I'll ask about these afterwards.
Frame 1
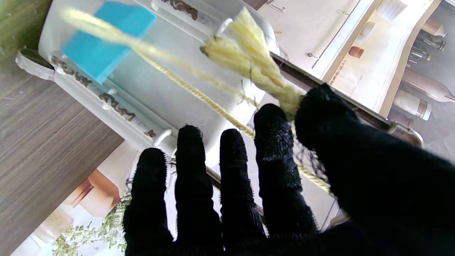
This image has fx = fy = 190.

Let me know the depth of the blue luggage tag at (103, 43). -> 20.8 cm
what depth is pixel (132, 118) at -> 19.1 cm
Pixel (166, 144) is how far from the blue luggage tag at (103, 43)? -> 13.4 cm
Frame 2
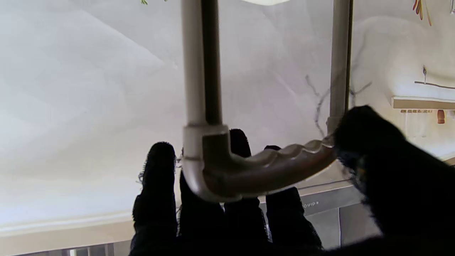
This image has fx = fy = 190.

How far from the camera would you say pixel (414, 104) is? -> 47.1 cm
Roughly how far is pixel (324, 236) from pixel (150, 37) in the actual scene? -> 46.7 cm
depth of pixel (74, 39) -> 25.4 cm
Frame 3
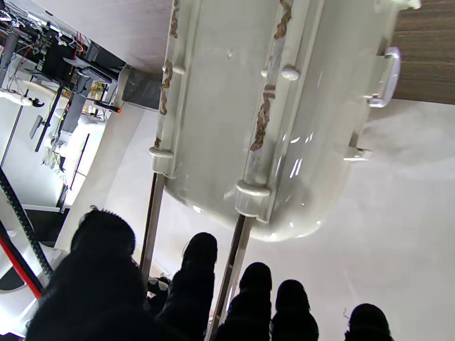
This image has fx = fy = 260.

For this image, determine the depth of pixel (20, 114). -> 353.7 cm
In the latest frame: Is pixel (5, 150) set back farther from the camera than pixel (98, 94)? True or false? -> True
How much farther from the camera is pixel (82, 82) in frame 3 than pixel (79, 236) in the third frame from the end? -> 193.3 cm
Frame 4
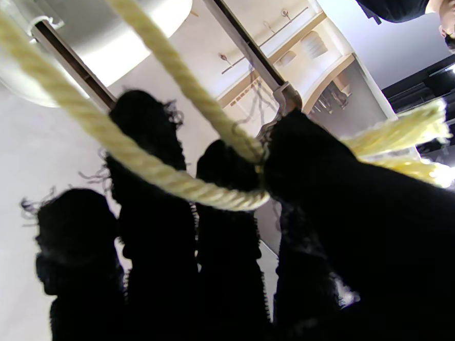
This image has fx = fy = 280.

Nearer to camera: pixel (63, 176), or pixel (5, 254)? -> Pixel (5, 254)
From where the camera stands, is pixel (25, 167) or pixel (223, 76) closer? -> Pixel (25, 167)
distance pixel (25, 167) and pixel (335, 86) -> 91.4 cm
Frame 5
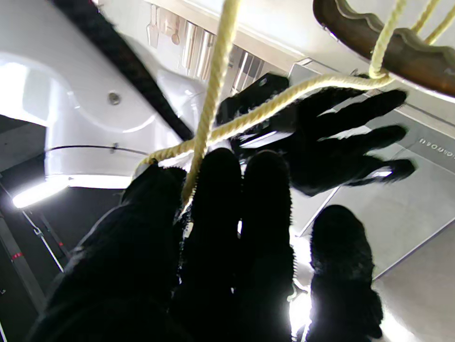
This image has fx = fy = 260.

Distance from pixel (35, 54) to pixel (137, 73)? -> 4.7 cm
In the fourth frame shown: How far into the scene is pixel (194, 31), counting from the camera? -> 73.2 cm
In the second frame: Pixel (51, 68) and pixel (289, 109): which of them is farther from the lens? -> Pixel (289, 109)
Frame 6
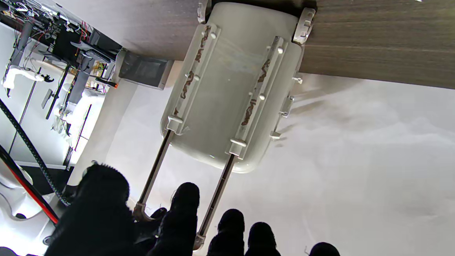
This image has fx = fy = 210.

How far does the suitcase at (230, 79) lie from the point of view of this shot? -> 30.5 cm
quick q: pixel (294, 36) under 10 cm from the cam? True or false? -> False
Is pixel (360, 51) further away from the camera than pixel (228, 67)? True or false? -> True
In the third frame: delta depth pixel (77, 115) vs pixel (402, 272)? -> 209.2 cm
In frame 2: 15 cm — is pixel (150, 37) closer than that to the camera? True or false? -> False
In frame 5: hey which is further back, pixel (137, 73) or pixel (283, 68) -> Pixel (283, 68)
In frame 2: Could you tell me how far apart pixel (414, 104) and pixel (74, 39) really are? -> 70.0 cm
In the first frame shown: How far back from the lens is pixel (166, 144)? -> 18.5 cm
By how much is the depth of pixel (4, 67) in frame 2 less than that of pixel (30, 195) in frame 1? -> 19.0 cm
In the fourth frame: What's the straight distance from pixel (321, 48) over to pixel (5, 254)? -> 100.9 cm
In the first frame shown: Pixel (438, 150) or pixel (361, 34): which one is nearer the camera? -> Pixel (438, 150)
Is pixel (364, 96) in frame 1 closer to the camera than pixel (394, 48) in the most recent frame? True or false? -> False
